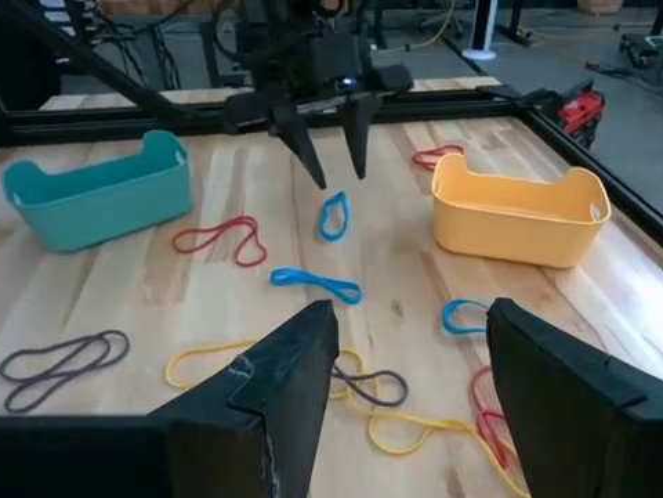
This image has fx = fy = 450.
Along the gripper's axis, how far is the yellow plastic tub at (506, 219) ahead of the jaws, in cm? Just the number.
26.7

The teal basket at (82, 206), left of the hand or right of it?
left

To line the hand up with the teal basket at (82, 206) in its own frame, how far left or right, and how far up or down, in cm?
left: 27.0, then down: 5.1

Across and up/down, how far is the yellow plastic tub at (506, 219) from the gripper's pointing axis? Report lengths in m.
right: 0.098, then down: 0.057

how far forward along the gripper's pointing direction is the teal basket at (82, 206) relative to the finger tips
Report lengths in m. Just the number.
0.282

